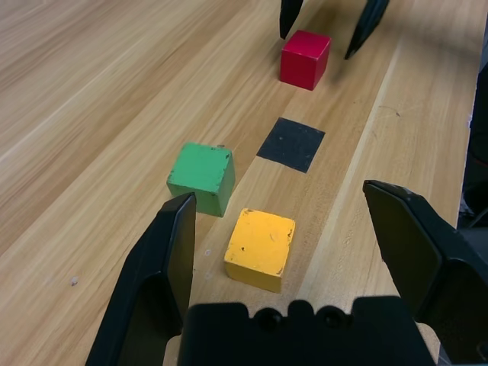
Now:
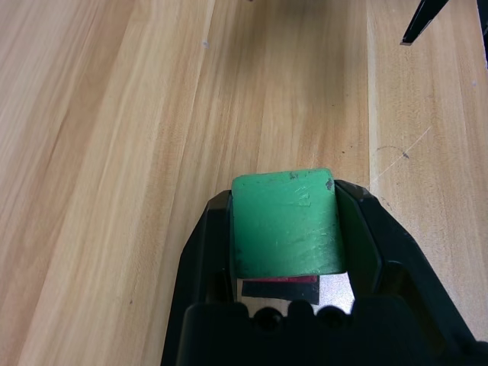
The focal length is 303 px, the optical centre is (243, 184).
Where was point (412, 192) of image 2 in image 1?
[395, 133]
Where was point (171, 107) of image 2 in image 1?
[249, 54]
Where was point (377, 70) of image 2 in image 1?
[395, 68]
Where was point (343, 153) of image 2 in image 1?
[354, 103]
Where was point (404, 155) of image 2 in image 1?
[397, 114]
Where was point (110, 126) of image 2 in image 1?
[206, 55]
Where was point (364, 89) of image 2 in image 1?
[382, 75]
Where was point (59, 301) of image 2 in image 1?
[137, 127]
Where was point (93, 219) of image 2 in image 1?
[176, 95]
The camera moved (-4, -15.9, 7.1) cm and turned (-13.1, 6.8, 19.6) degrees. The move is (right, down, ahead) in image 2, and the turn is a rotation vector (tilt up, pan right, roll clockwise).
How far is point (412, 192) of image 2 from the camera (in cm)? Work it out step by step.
Same point in image 1: (395, 133)
Lens distortion: small
Corrected for the turn = (395, 133) rotated by (13.1, -6.8, -19.6) degrees = (325, 18)
Disparity in y = 18 − 192 = -174 px
Pixels from centre = 18 − 184 = -166 px
Depth = (focal length × move down − pixels from centre × move ahead) / disparity = (303 × (-15.9) − (-166) × 7.1) / (-174) = (-4817.7 − (-1178.6)) / (-174) = -3639.1 / (-174) = 20.9 cm
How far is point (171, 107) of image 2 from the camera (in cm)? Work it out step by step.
Same point in image 1: (249, 54)
Lens distortion: small
Corrected for the turn = (249, 54) rotated by (13.1, -6.8, -19.6) degrees = (148, -27)
Disparity in y = -27 − 107 = -134 px
Pixels from centre = -27 − 184 = -211 px
Depth = (focal length × move down − pixels from centre × move ahead) / disparity = (303 × (-15.9) − (-211) × 7.1) / (-134) = (-4817.7 − (-1498.1)) / (-134) = -3319.6 / (-134) = 24.8 cm
